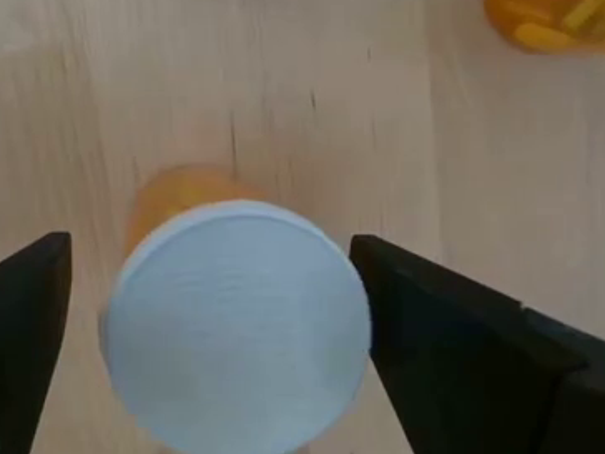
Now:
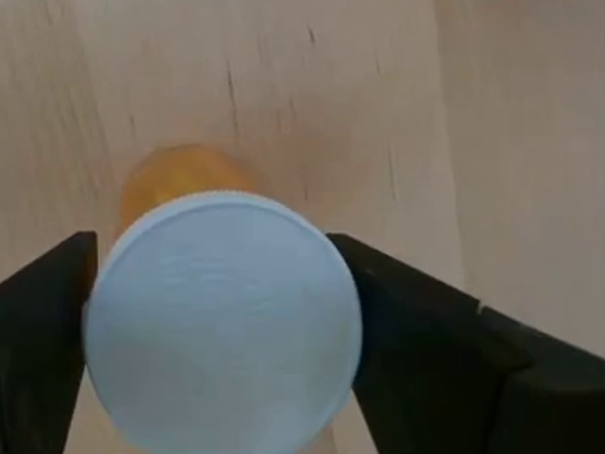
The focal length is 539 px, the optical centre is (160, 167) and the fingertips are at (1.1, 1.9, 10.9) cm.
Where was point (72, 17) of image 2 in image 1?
[86, 68]
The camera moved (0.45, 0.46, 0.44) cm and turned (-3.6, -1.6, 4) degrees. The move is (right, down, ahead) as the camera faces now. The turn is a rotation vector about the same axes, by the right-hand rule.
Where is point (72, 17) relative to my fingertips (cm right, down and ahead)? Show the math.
Match in image 1: (86, 68)
Lens distortion: small
Without the rotation = (86, 68) rotated by (3.6, 1.6, -4) degrees = (92, 38)
Parallax in y = 38 − 17 = 21 px
Pixels from centre = 38 − 167 = -129 px
Depth = (focal length × move down − pixels from centre × move ahead) ÷ parallax = (539 × 0.46 − (-129) × 0.44) ÷ 21 = (247.94 − (-56.76)) ÷ 21 = 304.7 ÷ 21 = 14.5 cm
Right of the camera = (x − centre x) × depth ÷ focal length = (72 − 160) × 14.5 ÷ 539 = -2.4 cm
Down from the camera = (y − centre y) × depth ÷ focal length = (17 − 167) × 14.5 ÷ 539 = -4.0 cm
Offset = (right, down, depth) − fingertips = (-2.4, -4.0, 14.5) − (1.1, 1.9, 10.9) = (-3.5, -5.9, 3.6) cm
Between the fingers? no
